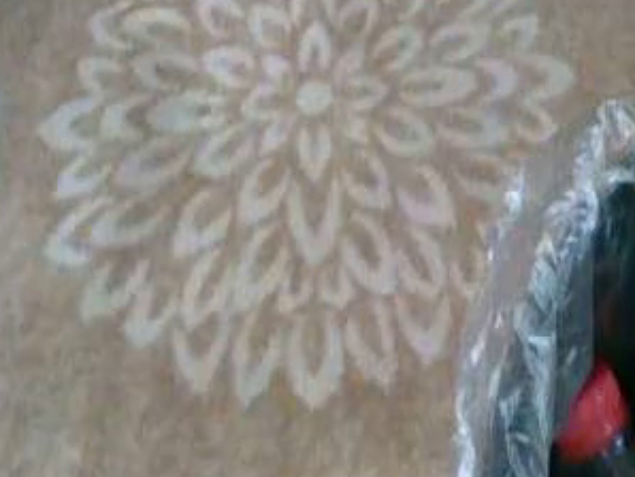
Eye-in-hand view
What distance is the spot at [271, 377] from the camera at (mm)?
501 millimetres
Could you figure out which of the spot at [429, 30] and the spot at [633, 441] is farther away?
the spot at [429, 30]
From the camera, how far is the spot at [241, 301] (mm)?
532 millimetres
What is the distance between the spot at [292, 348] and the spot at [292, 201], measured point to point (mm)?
101 millimetres
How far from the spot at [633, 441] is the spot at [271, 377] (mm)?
291 millimetres
